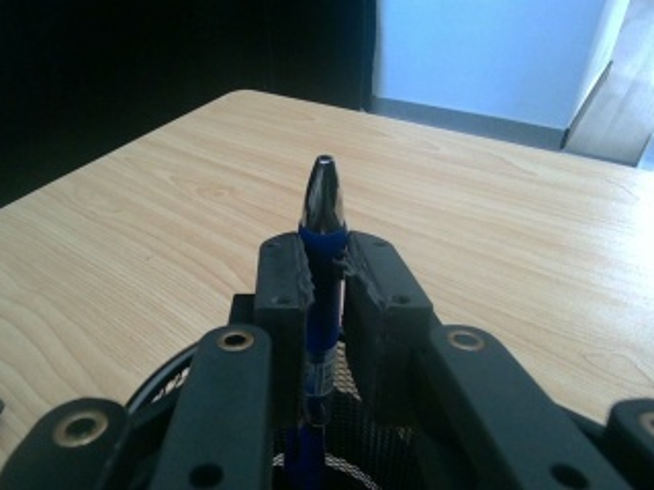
The blue pen near (323, 235) sits 3.9 in from the camera.
In the comparison between the spot at (246, 115) and the spot at (107, 119), the closer to the camera is the spot at (246, 115).
Looking through the camera, the spot at (325, 50) is about 55.7 in away.
The distance between the camera and the spot at (207, 278) comes out to 11.8 in.
